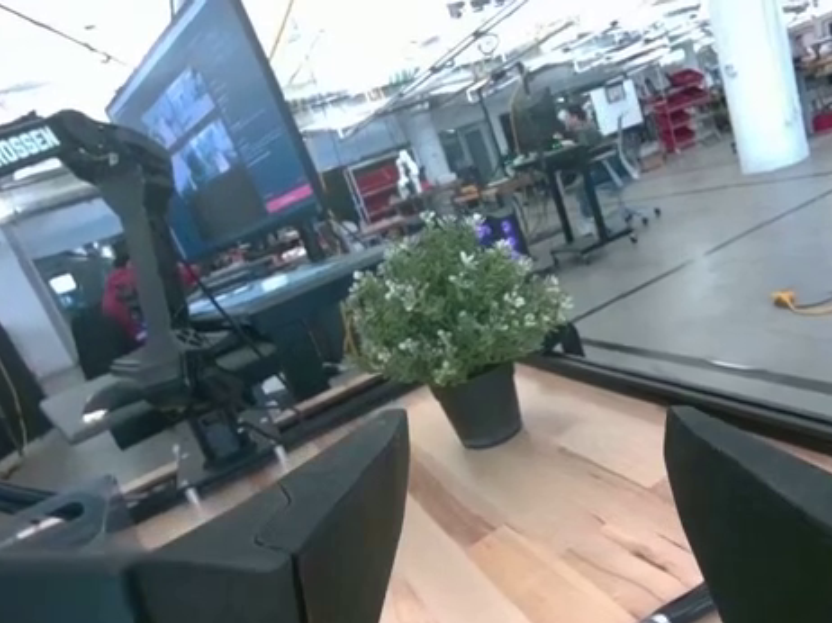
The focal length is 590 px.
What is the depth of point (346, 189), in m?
4.81
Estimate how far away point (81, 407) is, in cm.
99.5
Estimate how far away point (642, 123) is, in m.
5.30
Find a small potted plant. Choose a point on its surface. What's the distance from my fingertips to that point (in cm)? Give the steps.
Where the fingertips would meet: pixel (536, 426), depth ≈ 10.9 cm
Small potted plant: pixel (452, 308), depth ≈ 49.6 cm
Forward = object depth - fingertip depth = 49.6 - 10.9 = 38.7 cm
Right of the fingertips ≈ -3.4 cm
Down from the fingertips ≈ -3.4 cm
Total distance = √(forward² + right² + down²) = √(38.7² + (-3.4)² + (-3.4)²) = 39.0 cm
